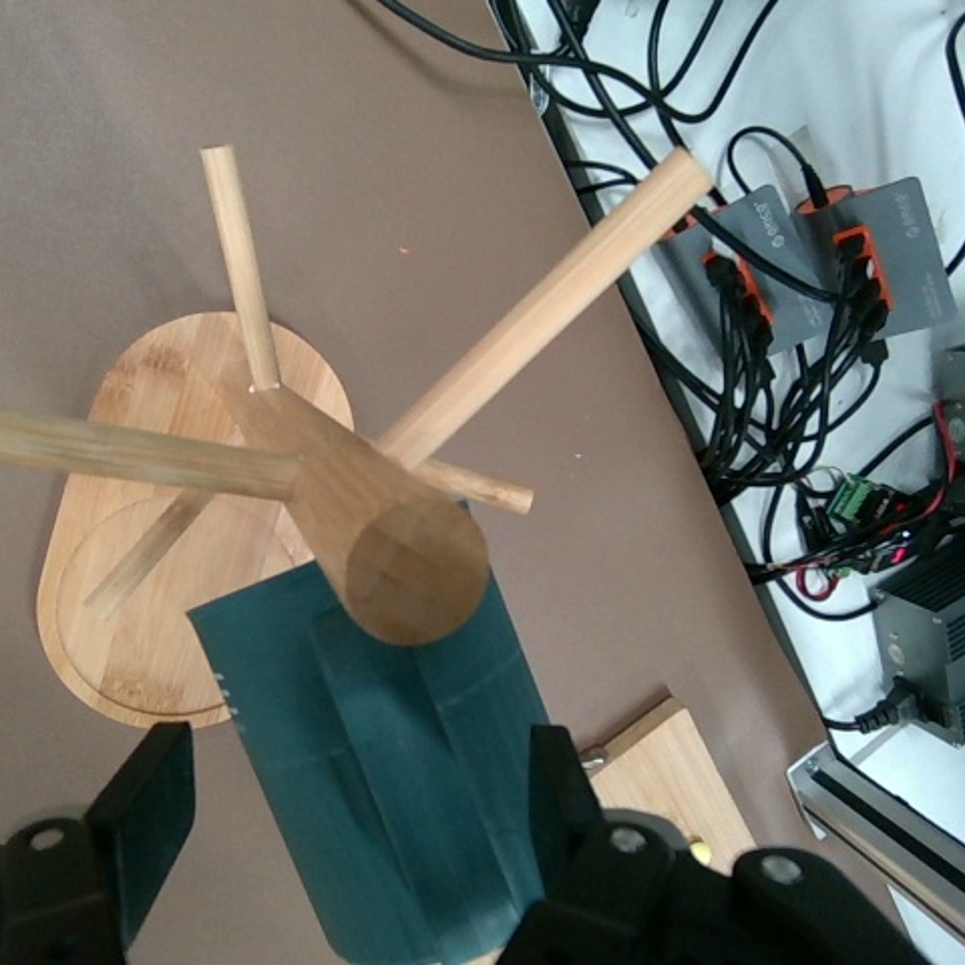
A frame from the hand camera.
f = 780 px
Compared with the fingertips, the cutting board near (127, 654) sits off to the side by 133mm left.
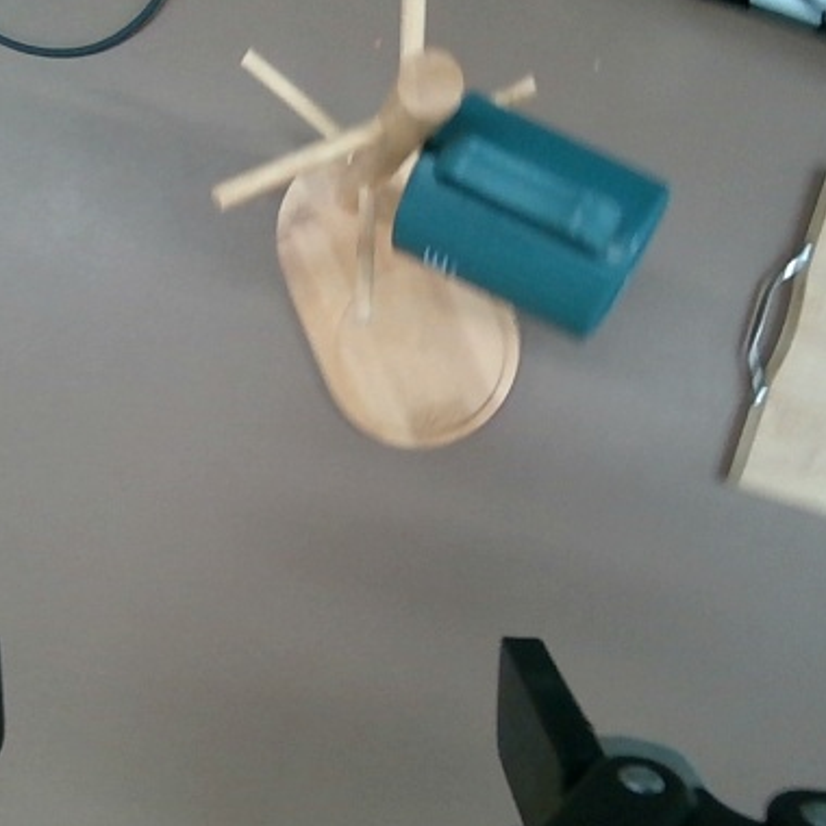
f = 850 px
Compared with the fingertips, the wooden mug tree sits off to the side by 87mm right.
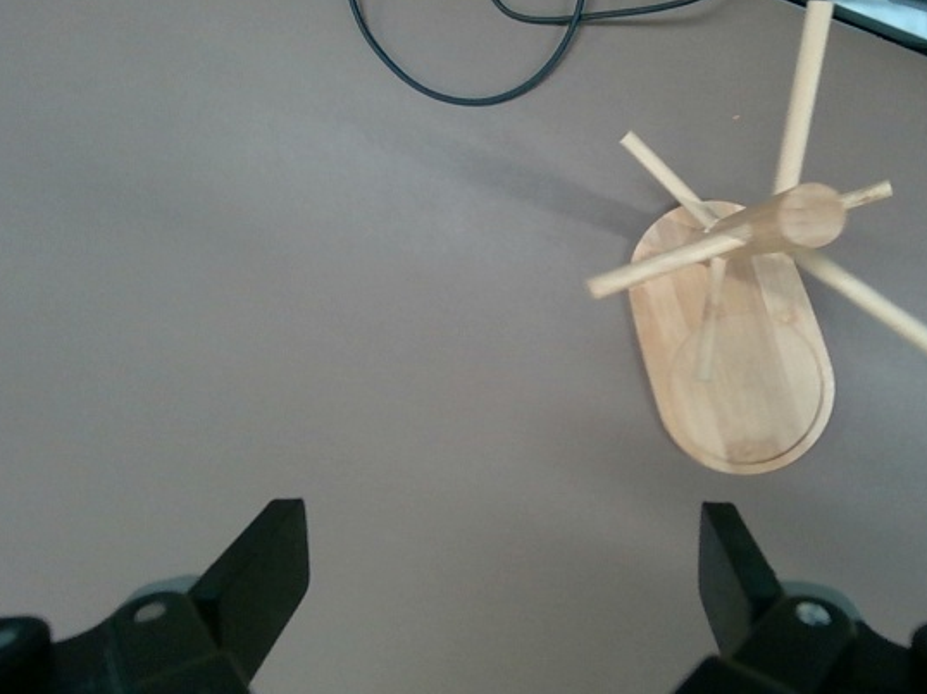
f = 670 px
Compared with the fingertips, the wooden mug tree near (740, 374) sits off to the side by 163mm right.
